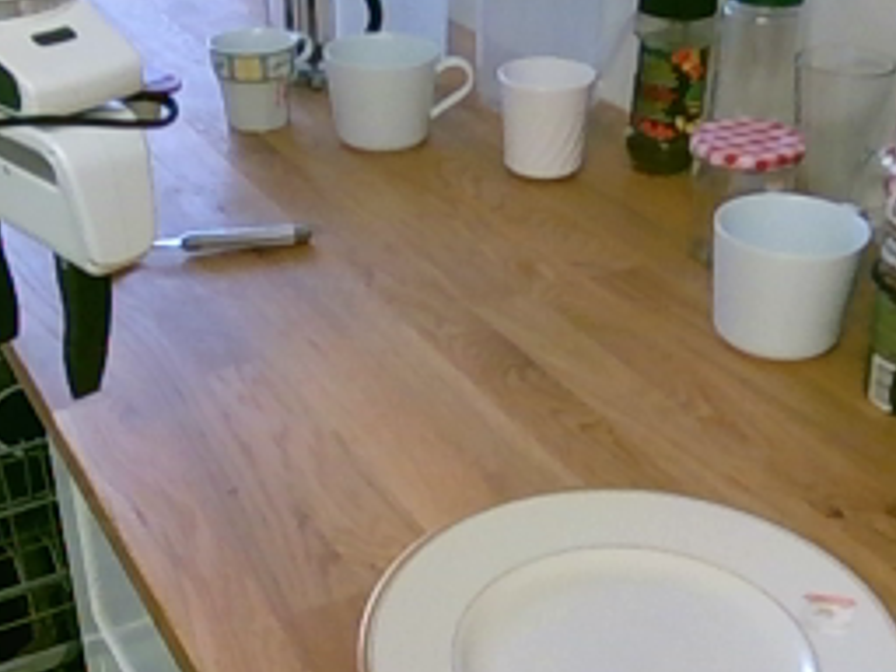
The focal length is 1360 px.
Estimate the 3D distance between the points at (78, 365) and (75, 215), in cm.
10.9
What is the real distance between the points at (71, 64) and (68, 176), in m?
0.05
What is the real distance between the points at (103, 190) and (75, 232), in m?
0.03
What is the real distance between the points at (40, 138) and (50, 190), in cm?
3.6
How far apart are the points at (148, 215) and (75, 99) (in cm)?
6.8
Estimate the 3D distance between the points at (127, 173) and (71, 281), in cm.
7.9
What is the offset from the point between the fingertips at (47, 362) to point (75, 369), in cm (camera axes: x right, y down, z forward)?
2.8, 0.6, -4.7
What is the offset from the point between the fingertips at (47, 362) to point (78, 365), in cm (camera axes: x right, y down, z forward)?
3.0, 0.4, -4.8
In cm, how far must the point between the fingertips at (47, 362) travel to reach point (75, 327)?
7.5
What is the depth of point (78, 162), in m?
0.64
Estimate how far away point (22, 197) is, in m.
0.69
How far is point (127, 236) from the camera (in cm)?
66.8
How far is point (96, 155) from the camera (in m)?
0.64
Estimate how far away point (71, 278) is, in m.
0.70
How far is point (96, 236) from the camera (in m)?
0.66
